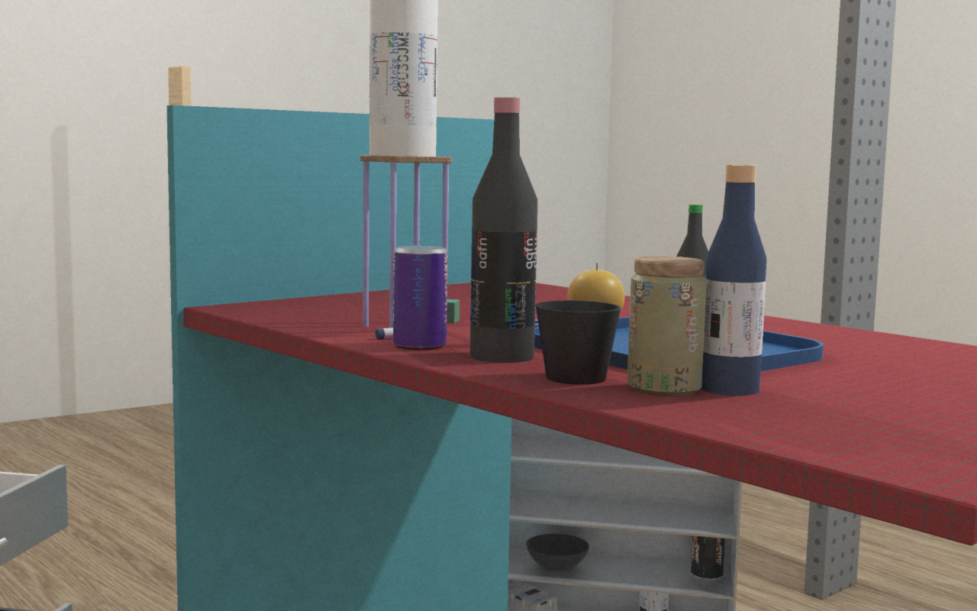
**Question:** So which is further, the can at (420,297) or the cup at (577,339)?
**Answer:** the can

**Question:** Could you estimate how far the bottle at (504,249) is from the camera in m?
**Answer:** 1.25 metres

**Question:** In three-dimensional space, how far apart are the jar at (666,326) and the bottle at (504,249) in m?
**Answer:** 0.24 metres

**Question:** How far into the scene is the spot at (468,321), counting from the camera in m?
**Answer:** 1.56 metres

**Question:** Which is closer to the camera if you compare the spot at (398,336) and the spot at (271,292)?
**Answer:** the spot at (398,336)

